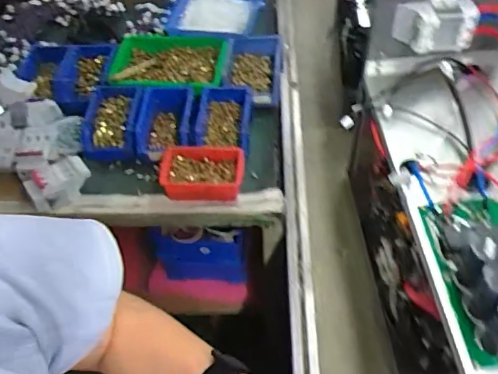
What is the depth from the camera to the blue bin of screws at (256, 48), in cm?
107.0
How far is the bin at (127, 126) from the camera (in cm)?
98.8
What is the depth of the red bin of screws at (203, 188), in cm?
90.7
